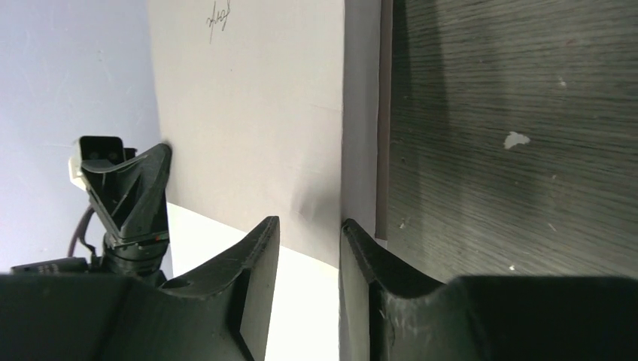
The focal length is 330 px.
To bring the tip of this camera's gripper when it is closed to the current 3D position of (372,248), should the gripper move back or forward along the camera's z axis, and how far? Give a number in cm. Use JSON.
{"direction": "back", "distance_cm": 4.7}

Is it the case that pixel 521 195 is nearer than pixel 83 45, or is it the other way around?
pixel 521 195

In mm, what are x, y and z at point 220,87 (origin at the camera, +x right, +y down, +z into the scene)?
(-53, -54, 182)

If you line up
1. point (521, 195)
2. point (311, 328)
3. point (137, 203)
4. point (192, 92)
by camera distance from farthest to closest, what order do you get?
point (137, 203)
point (192, 92)
point (311, 328)
point (521, 195)

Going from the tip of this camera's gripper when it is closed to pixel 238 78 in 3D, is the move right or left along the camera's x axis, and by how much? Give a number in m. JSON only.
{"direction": "left", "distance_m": 0.037}

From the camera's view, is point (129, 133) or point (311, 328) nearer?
point (311, 328)

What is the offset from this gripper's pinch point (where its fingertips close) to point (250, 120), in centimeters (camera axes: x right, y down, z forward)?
(-3.0, -5.1, 1.7)

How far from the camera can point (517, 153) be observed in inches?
5.15

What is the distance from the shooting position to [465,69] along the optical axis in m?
0.14

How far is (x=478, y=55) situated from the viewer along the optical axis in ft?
0.43

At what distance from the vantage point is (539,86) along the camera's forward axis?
0.376ft

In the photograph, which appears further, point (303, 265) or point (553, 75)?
point (303, 265)

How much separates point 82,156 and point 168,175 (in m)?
0.14

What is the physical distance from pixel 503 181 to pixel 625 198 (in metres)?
0.04

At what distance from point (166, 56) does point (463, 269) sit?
0.24m

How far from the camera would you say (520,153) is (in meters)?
0.13

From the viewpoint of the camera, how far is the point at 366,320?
73 mm

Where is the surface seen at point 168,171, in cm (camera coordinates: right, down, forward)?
(-11.4, -1.0, 25.3)

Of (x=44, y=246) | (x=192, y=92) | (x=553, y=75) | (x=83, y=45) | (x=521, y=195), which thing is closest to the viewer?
(x=553, y=75)

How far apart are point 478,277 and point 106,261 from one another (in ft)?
1.18

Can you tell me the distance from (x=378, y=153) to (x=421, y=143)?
39 mm

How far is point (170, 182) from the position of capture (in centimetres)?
25.7

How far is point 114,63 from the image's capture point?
0.61 m

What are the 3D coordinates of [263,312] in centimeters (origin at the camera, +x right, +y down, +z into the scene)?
(-1.6, 4.0, 10.1)

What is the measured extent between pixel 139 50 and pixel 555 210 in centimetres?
70.8

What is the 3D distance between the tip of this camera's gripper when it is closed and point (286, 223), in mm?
14

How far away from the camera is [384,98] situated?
15.0 cm
